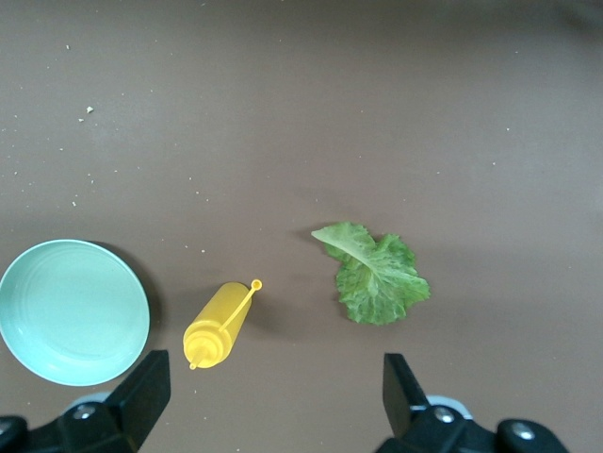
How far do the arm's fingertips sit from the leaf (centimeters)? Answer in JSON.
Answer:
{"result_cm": 32.3}
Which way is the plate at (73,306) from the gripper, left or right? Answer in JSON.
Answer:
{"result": "left"}
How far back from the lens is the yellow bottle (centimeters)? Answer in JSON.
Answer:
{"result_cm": 34.3}
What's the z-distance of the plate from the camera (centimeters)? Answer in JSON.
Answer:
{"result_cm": 48.8}
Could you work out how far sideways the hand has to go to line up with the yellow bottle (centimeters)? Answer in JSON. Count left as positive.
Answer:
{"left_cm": 7.6}
